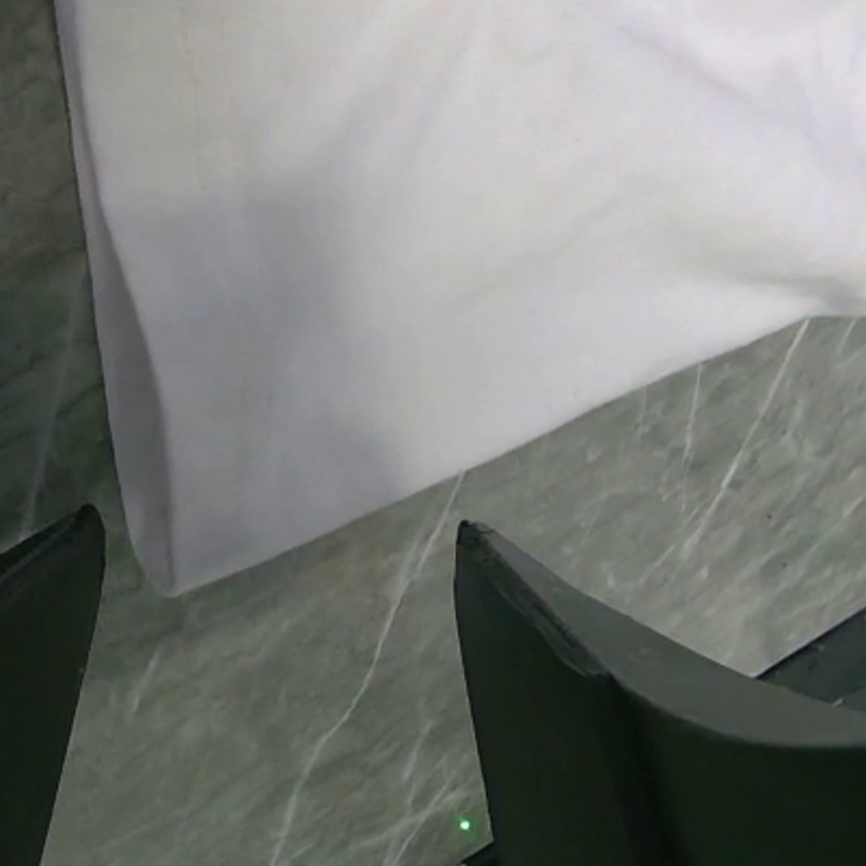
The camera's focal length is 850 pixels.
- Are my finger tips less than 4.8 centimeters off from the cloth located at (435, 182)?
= no
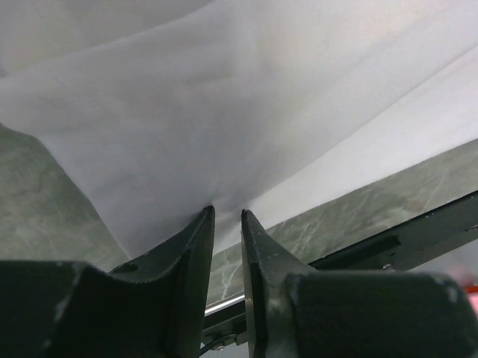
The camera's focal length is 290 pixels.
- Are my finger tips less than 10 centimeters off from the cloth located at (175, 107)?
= yes
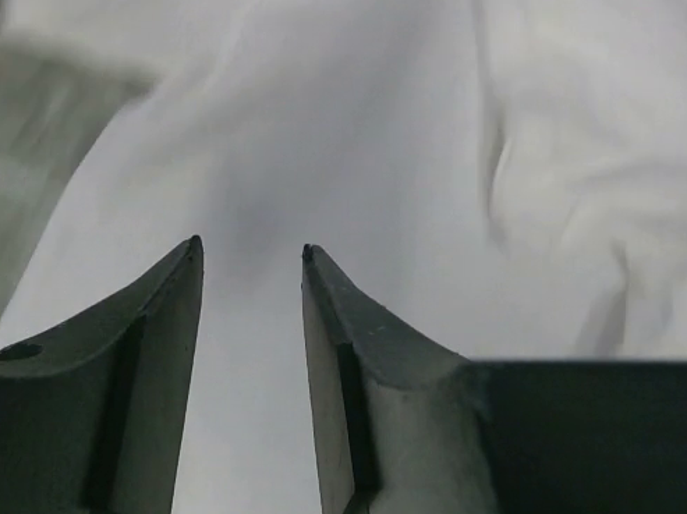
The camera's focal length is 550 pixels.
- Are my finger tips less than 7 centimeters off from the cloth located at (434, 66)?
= no
